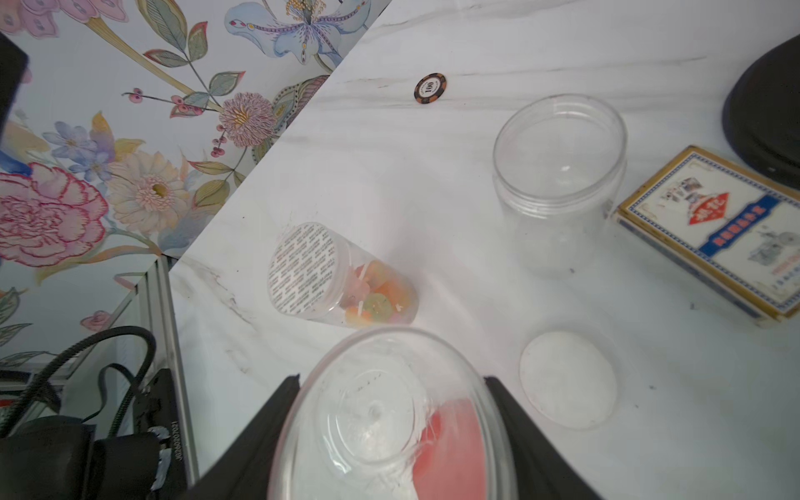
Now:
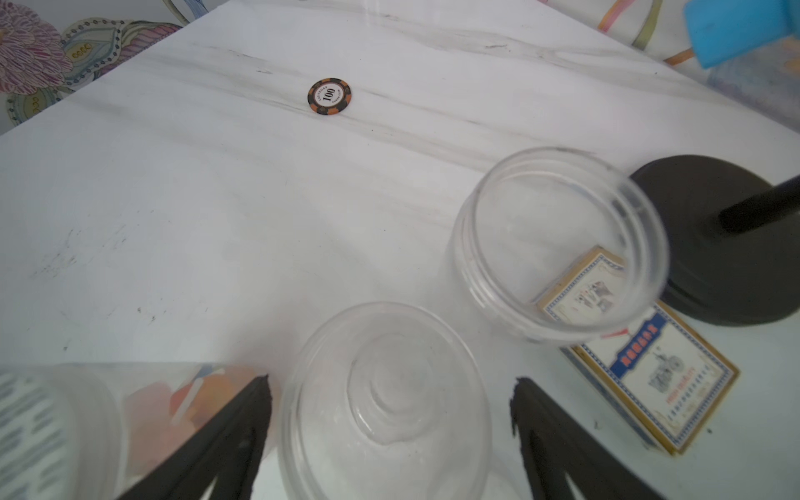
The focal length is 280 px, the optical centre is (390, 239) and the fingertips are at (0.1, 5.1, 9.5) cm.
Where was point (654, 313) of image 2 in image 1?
[762, 195]
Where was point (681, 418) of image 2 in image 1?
[791, 287]
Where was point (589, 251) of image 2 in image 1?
[680, 153]
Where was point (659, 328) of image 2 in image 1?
[769, 209]
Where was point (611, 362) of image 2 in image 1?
[700, 244]
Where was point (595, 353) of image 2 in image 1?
[682, 238]
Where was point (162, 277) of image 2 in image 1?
[339, 230]
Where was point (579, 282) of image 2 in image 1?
[667, 181]
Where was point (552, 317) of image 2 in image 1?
[634, 213]
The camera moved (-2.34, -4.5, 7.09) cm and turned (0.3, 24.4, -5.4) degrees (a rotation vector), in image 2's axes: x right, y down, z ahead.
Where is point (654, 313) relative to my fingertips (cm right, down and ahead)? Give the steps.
Match in image 1: (762, 195)
Lens distortion: small
Without the rotation = (762, 195) rotated by (-0.3, -24.4, 5.4) degrees = (544, 230)
Parallax in x = 544 − 654 = -110 px
Pixels from centre = 544 − 390 = 154 px
Depth = (focal length × move right − pixels from centre × move ahead) ÷ parallax = (280 × (-2.34) − 154 × 7.09) ÷ (-110) = (-655.2 − 1091.86) ÷ (-110) = -1747.06 ÷ (-110) = 15.9 cm
Right of the camera ≈ 15.0 cm
Down from the camera ≈ 3.9 cm
From the fingertips = (right, down, depth) − fingertips = (15.0, 3.9, 15.9) − (0.1, 5.1, 9.5) = (14.9, -1.2, 6.4) cm
Between the fingers? no
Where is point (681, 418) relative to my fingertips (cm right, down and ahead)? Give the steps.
Match in image 1: (791, 287)
Lens distortion: small
Without the rotation = (791, 287) rotated by (-0.3, -24.4, 5.4) degrees = (553, 293)
Parallax in x = 553 − 681 = -128 px
Pixels from centre = 553 − 390 = 163 px
Depth = (focal length × move right − pixels from centre × move ahead) ÷ parallax = (280 × (-2.34) − 163 × 7.09) ÷ (-128) = (-655.2 − 1155.67) ÷ (-128) = -1810.87 ÷ (-128) = 14.1 cm
Right of the camera ≈ 14.7 cm
Down from the camera ≈ 8.4 cm
From the fingertips = (right, down, depth) − fingertips = (14.7, 8.4, 14.1) − (0.1, 5.1, 9.5) = (14.6, 3.3, 4.6) cm
Between the fingers? no
